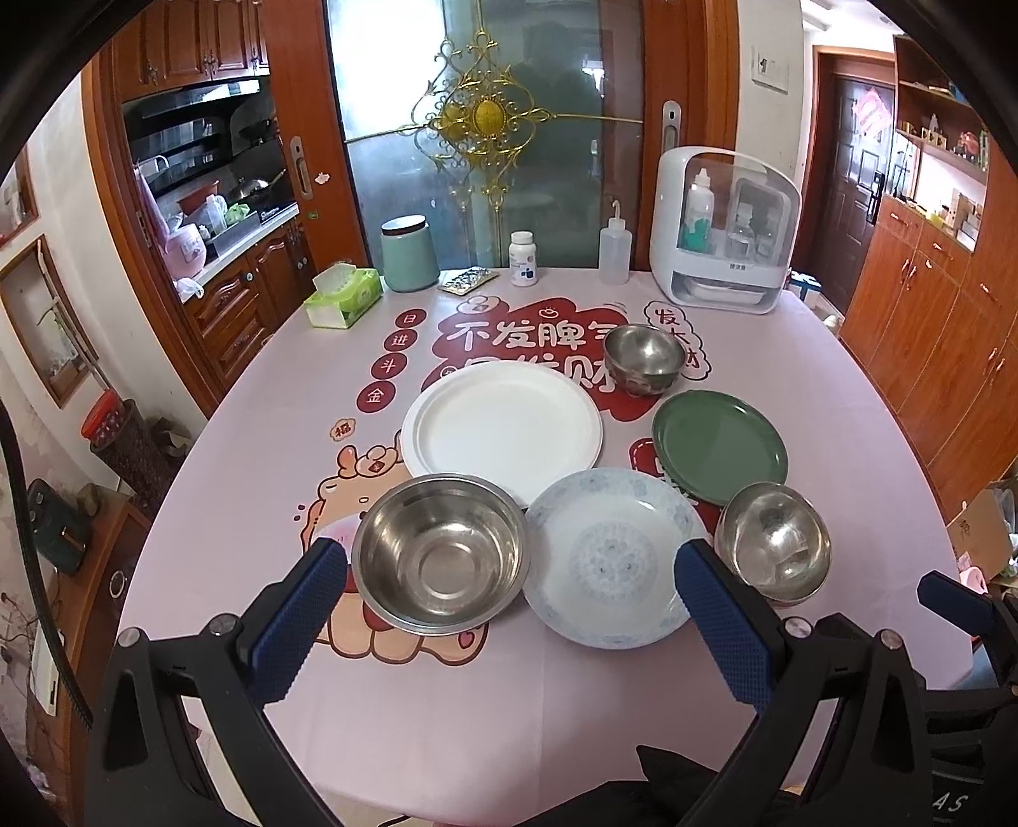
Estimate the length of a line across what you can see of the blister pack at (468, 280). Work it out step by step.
True size: about 11.4 cm
Edges: (438, 285), (495, 277)
Apparent size = sqrt((495 - 438)^2 + (285 - 277)^2) = 58 px
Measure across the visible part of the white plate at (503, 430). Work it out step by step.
True size: about 23.1 cm
Edges: (413, 403), (600, 454)
Apparent size = sqrt((600 - 413)^2 + (454 - 403)^2) = 194 px
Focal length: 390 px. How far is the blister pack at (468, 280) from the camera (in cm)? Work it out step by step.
Distance from the camera = focal length * true size / apparent size = 390 * 11.4 / 58 = 76.7 cm
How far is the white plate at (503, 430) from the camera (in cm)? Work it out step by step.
Distance from the camera = focal length * true size / apparent size = 390 * 23.1 / 194 = 46.4 cm
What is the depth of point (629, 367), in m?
0.489
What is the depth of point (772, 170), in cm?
44.5
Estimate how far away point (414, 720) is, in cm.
25.1
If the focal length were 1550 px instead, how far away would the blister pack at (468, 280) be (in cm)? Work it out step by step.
Distance from the camera = focal length * true size / apparent size = 1550 * 11.4 / 58 = 304.7 cm
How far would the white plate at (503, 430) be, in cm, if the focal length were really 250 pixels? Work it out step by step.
Distance from the camera = focal length * true size / apparent size = 250 * 23.1 / 194 = 29.8 cm
